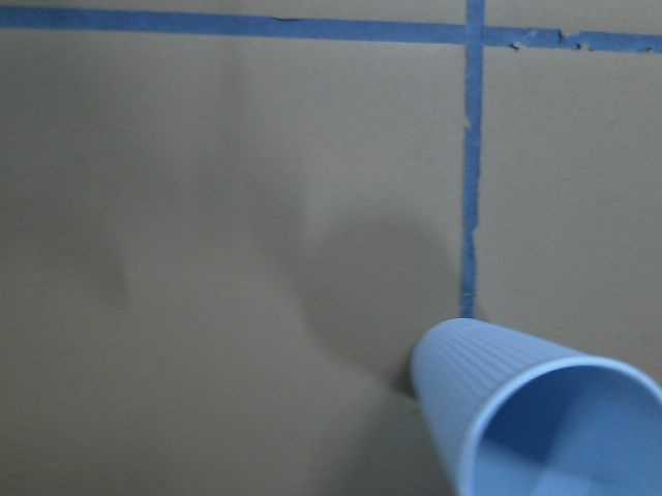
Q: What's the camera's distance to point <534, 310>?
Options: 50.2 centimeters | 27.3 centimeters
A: 27.3 centimeters
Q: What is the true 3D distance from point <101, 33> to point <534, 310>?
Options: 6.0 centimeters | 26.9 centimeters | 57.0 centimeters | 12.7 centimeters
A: 26.9 centimeters
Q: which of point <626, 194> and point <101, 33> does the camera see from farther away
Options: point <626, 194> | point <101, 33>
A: point <626, 194>
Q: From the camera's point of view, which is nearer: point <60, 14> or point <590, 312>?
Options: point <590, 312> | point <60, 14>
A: point <60, 14>
